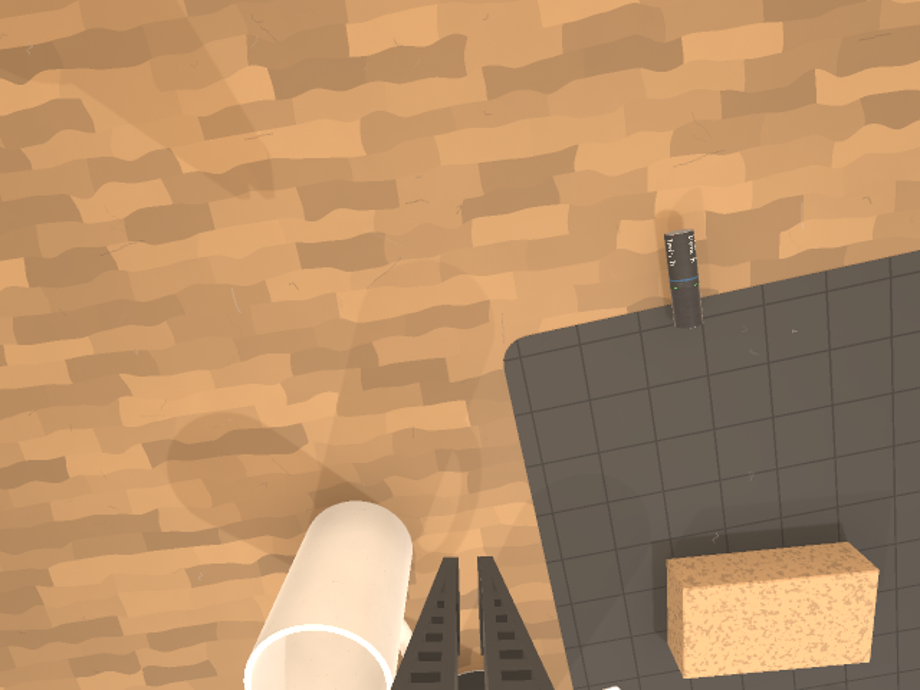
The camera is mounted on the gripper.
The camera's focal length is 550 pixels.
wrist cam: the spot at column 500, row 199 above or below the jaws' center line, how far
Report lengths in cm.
up 10.8
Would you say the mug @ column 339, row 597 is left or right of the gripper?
left
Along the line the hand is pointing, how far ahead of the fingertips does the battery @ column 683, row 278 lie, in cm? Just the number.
14.0
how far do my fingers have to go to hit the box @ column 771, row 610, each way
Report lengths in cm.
right 17.8, down 12.2 and forward 12.6
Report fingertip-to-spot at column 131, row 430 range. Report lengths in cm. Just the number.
25.0
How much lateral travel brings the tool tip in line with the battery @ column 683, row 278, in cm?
right 11.2
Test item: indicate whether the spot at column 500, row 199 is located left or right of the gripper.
right
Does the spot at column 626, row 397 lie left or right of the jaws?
right
